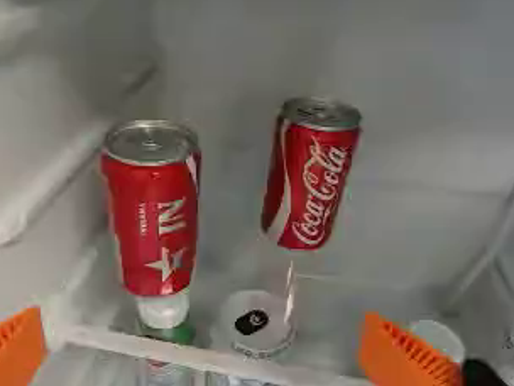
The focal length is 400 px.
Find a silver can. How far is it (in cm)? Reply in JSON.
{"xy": [251, 327], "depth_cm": 27.8}
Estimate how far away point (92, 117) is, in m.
0.282
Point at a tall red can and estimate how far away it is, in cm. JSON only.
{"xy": [315, 137], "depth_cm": 26.0}
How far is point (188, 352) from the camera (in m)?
0.242
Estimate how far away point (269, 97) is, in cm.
40.2
